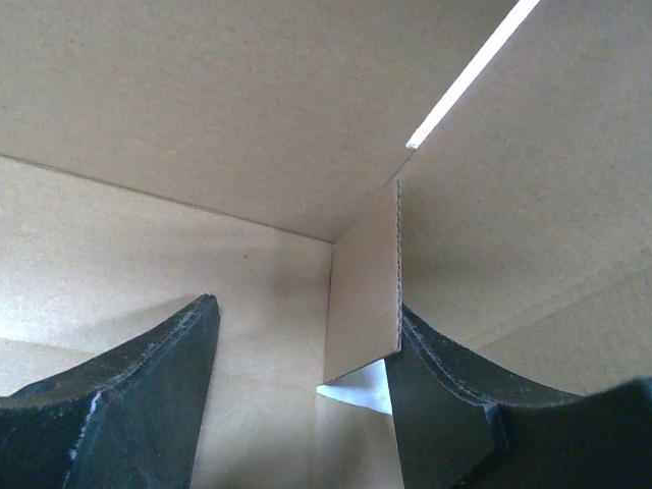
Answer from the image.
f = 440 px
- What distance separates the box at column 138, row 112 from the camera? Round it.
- Close to 12 cm.
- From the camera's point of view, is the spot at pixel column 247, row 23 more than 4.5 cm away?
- yep
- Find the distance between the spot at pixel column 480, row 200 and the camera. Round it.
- Maybe 14 cm.
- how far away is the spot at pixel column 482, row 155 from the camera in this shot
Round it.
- The camera is 13 cm from the spot at pixel column 482, row 155.
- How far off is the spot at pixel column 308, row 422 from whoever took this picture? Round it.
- The camera is 15 cm from the spot at pixel column 308, row 422.
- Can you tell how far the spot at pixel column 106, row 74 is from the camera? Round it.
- Somewhere near 11 cm.
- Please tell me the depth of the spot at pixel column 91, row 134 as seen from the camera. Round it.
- Around 13 cm.
